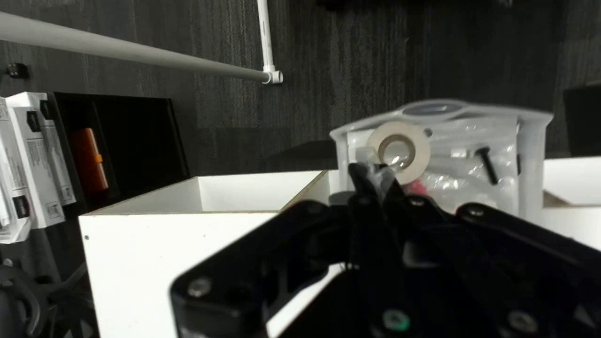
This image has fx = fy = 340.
### How far from the tape at column 421, row 152 is pixel column 493, row 138 (millimetres)? No need to be exact.
About 58 mm.

### Give the depth of the tape at column 421, row 152 relative to the camera. Report lengths in millimetres. No need to be exact.
Roughly 291 mm.

### What distance is pixel column 195, row 261 from the camera at (millimetres)? No need to be exact.
Close to 455 mm.

### Ranking pixel column 237, row 307 and pixel column 493, row 138 by distance from the camera, which comes out farther?
Pixel column 493, row 138, by depth.

### What depth does the camera see pixel column 175, row 210 at (millimetres)? No need to be exact.
About 681 mm.

